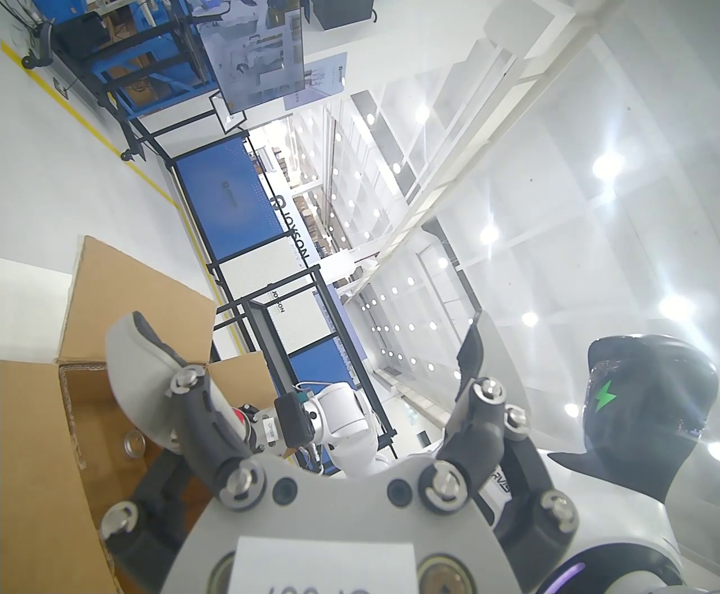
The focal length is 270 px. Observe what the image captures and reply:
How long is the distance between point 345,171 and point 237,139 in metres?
2.81

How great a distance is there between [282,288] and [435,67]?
12.849 ft

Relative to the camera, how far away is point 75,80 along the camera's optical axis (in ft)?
5.75

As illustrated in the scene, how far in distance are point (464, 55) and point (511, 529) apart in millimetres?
5466

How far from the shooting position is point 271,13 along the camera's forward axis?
1777 millimetres

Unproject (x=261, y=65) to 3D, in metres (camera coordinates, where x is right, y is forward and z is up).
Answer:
(-0.692, 2.158, 1.987)

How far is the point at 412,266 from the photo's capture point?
6.29 metres

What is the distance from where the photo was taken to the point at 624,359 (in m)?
0.44

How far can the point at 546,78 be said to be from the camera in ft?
12.33

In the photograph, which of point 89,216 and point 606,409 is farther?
point 89,216

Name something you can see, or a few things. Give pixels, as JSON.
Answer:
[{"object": "box", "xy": [34, 438]}]

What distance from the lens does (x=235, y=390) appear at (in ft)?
1.72

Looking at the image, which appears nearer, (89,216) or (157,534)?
(157,534)

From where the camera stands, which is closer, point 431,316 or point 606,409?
point 606,409

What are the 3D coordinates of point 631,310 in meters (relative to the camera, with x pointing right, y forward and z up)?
(4.362, 3.805, -0.131)

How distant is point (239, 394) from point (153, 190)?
9.601ft

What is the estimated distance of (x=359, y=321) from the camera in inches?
254.04

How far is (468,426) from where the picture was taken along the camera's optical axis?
0.07 m
